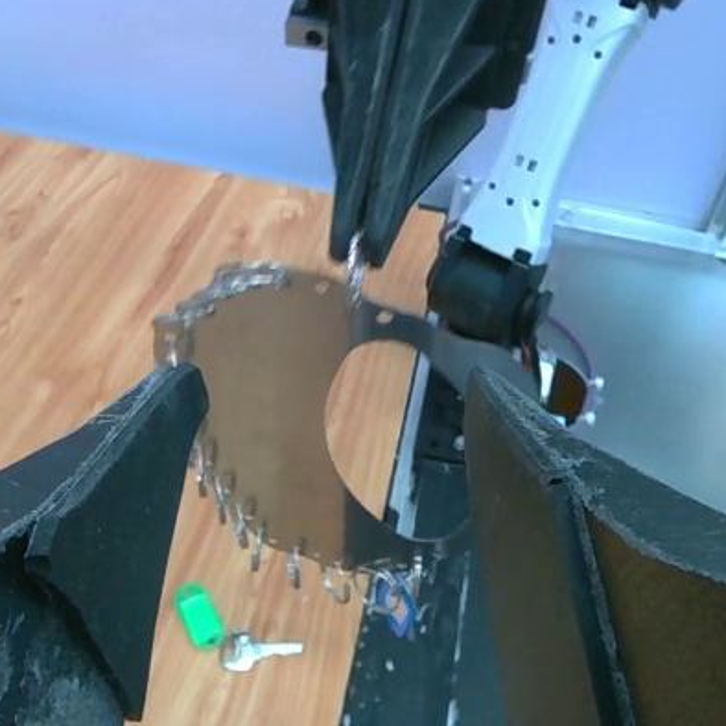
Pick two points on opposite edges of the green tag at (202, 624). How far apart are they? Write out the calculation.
Physical span ≈ 4.3 cm
Opposite edges: (186, 585), (212, 646)
Span in pixels = sqrt((212 - 186)^2 + (646 - 585)^2) = 66 px
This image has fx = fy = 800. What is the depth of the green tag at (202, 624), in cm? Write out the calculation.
Distance = focal length * physical span / span in pixels = 800 * 4.3 / 66 = 52.1 cm
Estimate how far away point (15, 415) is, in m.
0.633
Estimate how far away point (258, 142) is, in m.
0.961
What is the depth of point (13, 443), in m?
0.614
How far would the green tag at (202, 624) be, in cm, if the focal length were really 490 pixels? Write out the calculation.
Distance = focal length * physical span / span in pixels = 490 * 4.3 / 66 = 31.9 cm
